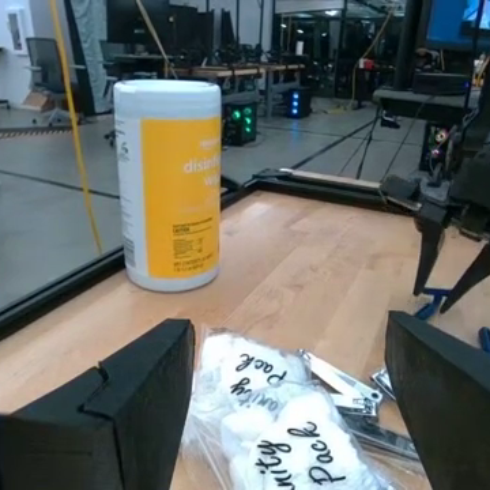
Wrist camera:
from the fingertips, is the white packets located at column 257, row 422 under 0.07 m away
Answer:
no
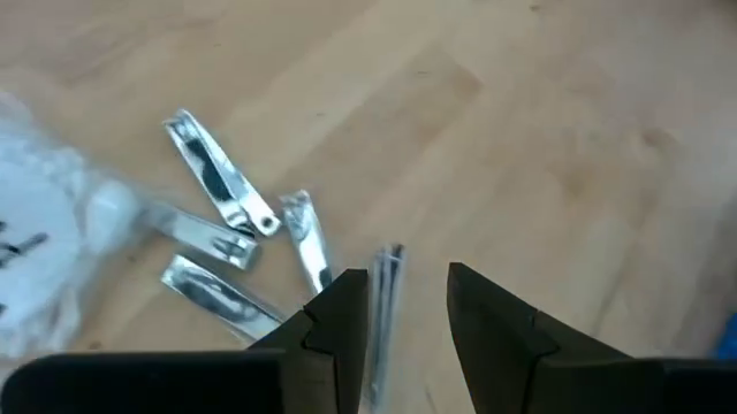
from the fingertips, is the silver tubes located at column 219, row 189 under 0.22 m away
Answer:
yes
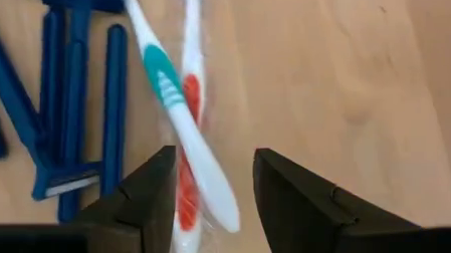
from the fingertips, is the green handle located at column 159, row 80 under 0.1 m away
Answer:
yes
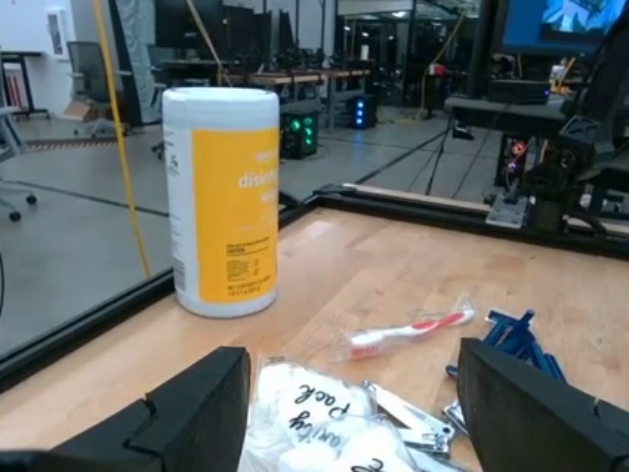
from the fingertips, is the red-and-white brush located at column 415, row 329 under 0.2 m away
Answer:
no
